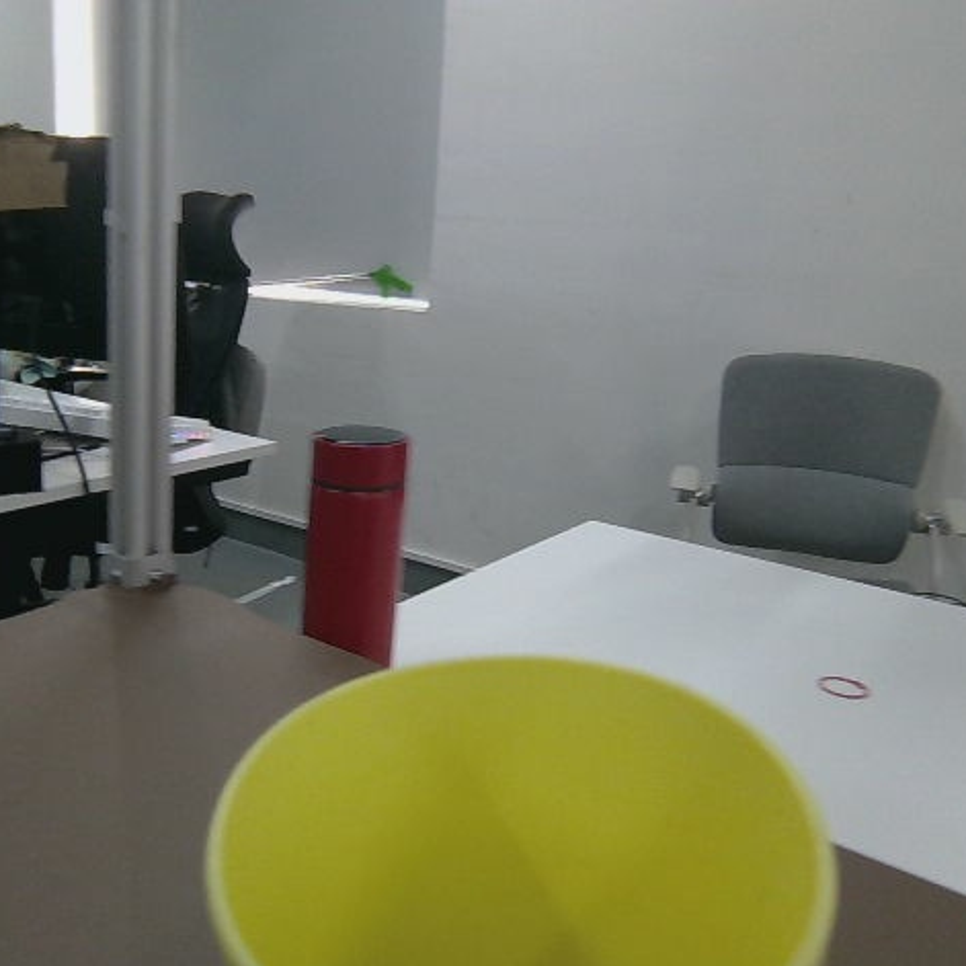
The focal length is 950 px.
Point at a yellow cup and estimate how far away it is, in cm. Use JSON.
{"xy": [499, 819], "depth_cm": 14.6}
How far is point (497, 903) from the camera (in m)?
0.147
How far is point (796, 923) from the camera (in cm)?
11.1
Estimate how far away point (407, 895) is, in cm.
14.1
